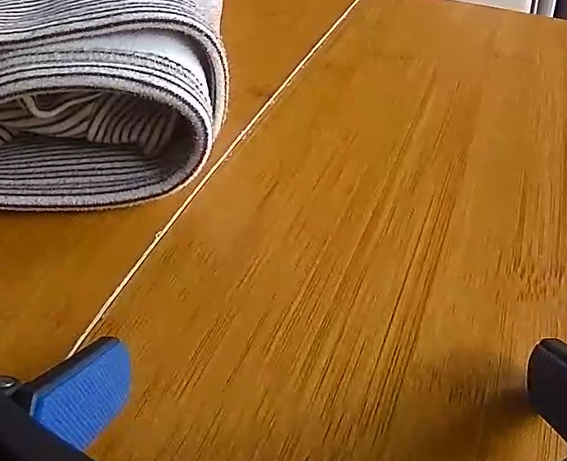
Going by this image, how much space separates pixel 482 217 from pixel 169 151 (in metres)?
0.109

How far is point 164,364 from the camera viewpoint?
0.526 ft

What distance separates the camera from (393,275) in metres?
0.182

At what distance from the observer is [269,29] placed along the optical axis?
0.324 meters

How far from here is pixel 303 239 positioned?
19.6 centimetres

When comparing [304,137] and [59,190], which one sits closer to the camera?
[59,190]

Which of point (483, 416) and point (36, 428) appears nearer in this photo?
point (36, 428)

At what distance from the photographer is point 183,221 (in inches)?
8.08

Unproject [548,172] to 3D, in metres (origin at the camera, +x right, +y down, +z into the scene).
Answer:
(0.100, -0.022, 0.216)

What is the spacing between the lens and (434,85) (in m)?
0.268

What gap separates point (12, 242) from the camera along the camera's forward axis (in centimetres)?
20.1

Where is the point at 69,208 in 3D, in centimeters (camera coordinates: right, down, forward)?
(-7.6, -0.7, 20.7)

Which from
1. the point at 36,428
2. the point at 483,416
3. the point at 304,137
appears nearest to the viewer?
the point at 36,428

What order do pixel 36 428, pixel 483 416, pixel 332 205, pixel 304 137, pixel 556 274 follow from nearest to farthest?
pixel 36 428 → pixel 483 416 → pixel 556 274 → pixel 332 205 → pixel 304 137

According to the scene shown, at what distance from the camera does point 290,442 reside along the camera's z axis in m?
0.141

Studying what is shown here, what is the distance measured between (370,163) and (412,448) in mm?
116

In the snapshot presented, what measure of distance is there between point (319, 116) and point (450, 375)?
133 millimetres

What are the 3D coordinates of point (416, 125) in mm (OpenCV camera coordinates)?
(54, -43, 243)

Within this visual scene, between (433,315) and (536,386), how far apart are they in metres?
0.042

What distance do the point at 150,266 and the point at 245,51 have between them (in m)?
0.155

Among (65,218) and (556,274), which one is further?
(65,218)

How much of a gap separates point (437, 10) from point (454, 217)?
19.1cm

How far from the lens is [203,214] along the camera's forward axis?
0.678 feet
